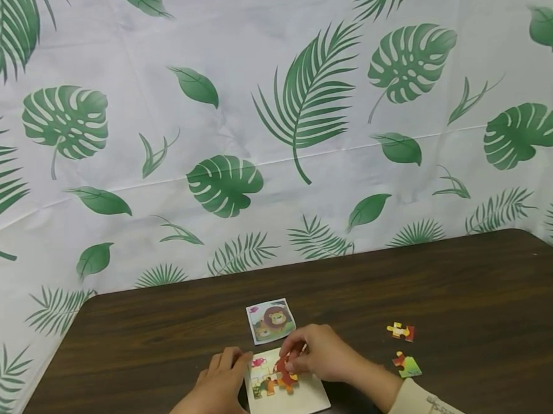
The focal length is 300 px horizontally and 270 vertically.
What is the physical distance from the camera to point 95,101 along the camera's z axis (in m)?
0.48

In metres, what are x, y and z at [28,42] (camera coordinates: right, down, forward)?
(-0.369, -0.273, 0.427)

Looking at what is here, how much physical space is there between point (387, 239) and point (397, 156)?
0.702 feet

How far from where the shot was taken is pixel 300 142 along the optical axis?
0.57 metres

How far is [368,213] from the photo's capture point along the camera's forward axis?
0.67m

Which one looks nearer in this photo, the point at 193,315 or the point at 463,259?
the point at 193,315

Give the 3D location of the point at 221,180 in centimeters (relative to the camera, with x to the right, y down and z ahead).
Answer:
(-10.9, -6.0, 58.9)

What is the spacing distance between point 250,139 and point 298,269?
335mm

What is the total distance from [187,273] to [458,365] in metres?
0.52

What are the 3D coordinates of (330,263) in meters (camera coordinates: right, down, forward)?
(0.120, 0.143, 0.690)

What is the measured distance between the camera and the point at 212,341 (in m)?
0.53

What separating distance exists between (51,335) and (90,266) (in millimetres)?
151

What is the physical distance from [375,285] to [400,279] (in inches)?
2.22

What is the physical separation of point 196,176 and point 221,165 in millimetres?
55

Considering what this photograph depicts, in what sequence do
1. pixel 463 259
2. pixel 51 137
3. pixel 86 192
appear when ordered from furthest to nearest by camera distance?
pixel 463 259 > pixel 86 192 > pixel 51 137

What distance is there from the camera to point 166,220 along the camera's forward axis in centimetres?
61.2

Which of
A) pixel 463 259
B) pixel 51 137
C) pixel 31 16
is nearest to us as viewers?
pixel 31 16

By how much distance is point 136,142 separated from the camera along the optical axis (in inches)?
20.70

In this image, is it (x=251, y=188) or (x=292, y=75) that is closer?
(x=292, y=75)

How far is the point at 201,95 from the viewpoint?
0.50 metres

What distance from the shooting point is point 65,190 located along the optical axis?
1.782ft

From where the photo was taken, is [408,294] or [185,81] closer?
[185,81]

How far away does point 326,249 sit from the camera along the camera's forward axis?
2.283 feet
